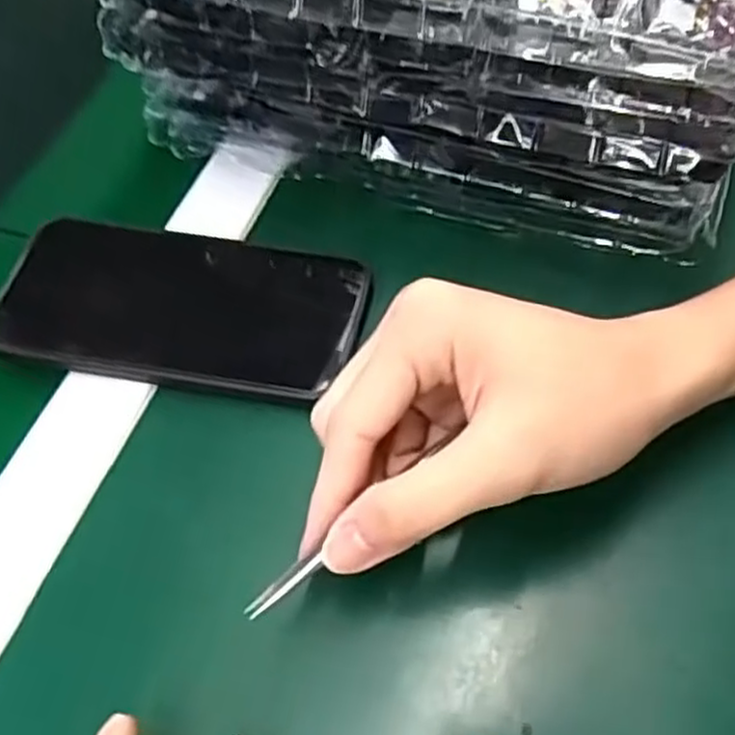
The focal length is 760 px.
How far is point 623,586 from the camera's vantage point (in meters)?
0.304

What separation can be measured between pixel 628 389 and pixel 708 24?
14.1 centimetres

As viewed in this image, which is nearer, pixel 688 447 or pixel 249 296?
pixel 688 447

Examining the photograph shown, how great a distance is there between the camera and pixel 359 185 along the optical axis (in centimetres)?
38.5

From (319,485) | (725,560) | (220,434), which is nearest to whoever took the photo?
(319,485)

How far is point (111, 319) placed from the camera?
1.163 ft

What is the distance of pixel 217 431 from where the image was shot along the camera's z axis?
332mm

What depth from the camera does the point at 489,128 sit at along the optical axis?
1.050 feet

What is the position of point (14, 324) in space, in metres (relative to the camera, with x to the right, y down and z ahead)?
(-0.152, -0.017, 0.350)

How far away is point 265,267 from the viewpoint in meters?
0.362

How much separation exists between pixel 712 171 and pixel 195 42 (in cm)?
22.6

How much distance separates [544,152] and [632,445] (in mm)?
133

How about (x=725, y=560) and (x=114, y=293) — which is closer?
(x=725, y=560)

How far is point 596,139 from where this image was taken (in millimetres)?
301

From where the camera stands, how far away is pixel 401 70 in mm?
316

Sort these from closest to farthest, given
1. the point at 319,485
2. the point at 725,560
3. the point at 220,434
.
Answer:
the point at 319,485 < the point at 725,560 < the point at 220,434

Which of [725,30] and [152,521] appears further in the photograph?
[152,521]

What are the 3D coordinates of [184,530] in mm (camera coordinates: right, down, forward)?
(-79, 72, 336)

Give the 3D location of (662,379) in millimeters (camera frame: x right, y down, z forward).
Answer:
(101, 4, 253)

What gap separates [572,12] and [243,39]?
13.8 cm

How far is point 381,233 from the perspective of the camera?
400mm

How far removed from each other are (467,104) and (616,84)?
0.060 m

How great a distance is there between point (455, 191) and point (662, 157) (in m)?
0.100
